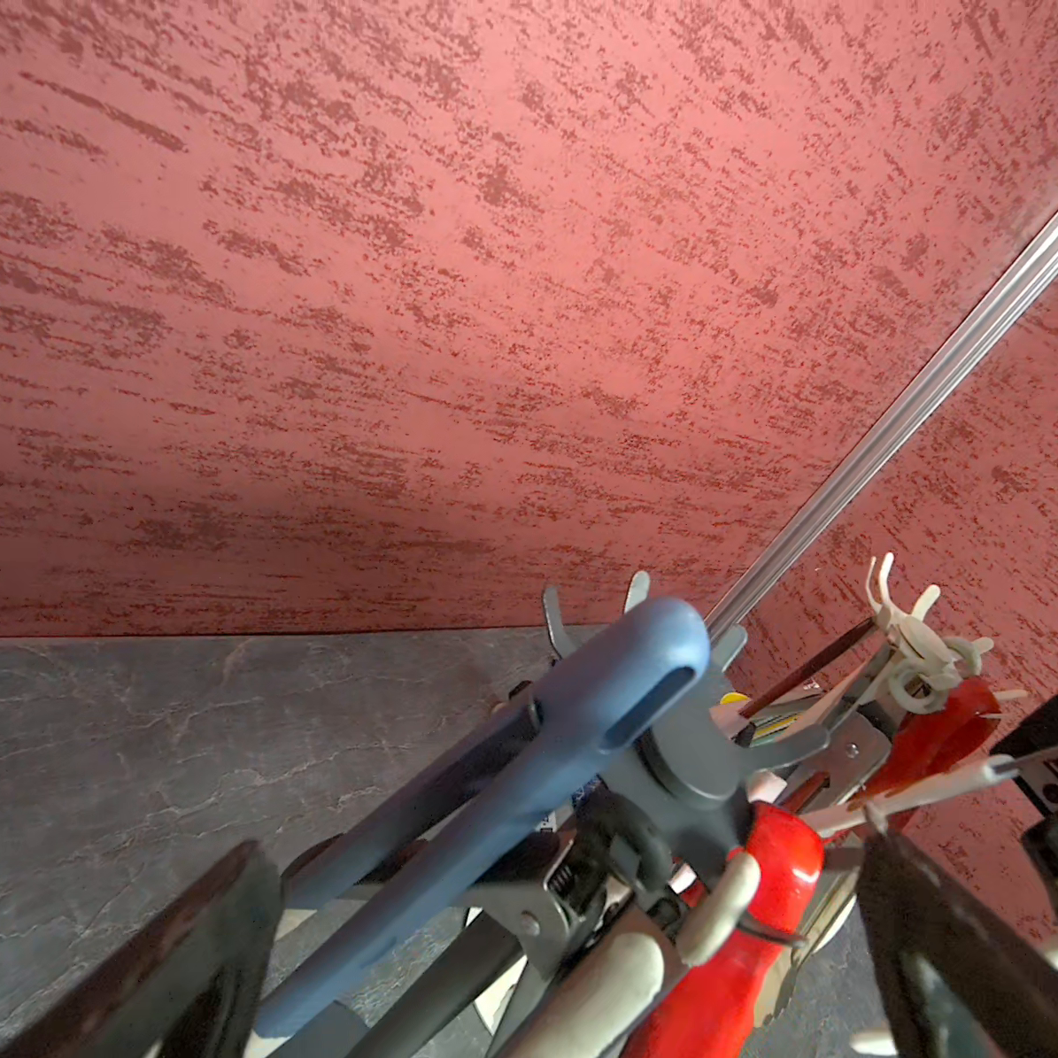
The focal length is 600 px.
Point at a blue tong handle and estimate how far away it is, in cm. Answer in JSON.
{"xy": [550, 739], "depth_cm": 11.9}
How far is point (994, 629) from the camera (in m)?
0.71
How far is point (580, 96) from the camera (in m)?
0.37
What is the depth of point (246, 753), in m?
0.49
